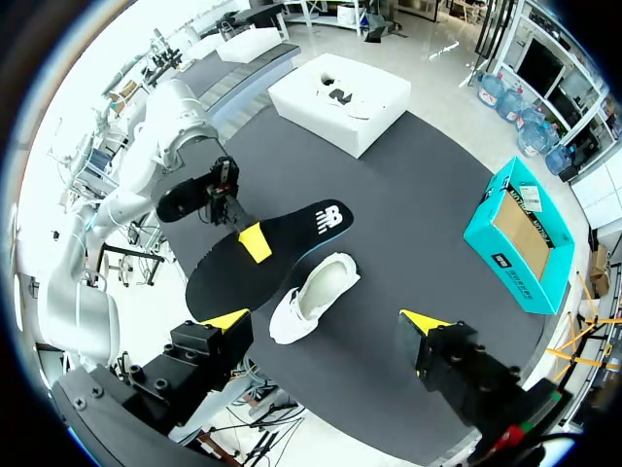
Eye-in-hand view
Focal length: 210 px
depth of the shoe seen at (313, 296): 44 cm
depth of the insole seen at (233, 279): 20 cm
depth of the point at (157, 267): 153 cm
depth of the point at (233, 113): 73 cm
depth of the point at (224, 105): 84 cm
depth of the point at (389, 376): 45 cm
